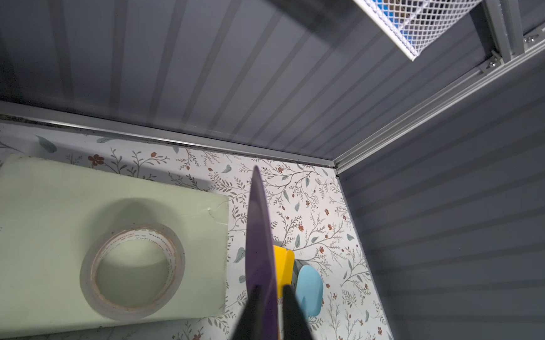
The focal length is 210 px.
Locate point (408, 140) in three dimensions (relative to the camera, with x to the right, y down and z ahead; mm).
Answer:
(379, -76, 594)

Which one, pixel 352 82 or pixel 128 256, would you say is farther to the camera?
pixel 352 82

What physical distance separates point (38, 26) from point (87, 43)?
0.141ft

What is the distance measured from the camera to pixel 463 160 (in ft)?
1.632

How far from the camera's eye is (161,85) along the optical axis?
344 mm

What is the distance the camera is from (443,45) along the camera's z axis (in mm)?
403

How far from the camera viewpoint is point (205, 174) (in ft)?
1.377

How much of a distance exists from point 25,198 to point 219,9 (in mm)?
303

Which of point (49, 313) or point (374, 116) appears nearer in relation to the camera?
point (49, 313)

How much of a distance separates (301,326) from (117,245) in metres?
0.280

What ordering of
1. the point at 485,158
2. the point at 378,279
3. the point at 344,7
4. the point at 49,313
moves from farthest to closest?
the point at 378,279, the point at 485,158, the point at 344,7, the point at 49,313

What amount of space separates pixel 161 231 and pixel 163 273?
6.2 centimetres

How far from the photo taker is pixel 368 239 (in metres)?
0.662

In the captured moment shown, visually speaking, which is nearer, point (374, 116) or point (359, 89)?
point (359, 89)

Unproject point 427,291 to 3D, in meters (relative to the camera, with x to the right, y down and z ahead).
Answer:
(0.396, 0.291, 0.533)

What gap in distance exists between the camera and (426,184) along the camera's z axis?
1.814 ft

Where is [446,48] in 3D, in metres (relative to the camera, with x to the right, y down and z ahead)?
(0.333, -0.218, 0.412)

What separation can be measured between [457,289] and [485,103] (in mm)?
402

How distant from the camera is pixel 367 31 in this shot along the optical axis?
34.4cm

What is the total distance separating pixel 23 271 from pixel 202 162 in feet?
0.881

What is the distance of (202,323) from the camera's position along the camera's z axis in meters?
0.308

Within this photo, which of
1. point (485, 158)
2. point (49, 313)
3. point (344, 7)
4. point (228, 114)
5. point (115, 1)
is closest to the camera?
point (49, 313)

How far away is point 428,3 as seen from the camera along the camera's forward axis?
7.15 inches
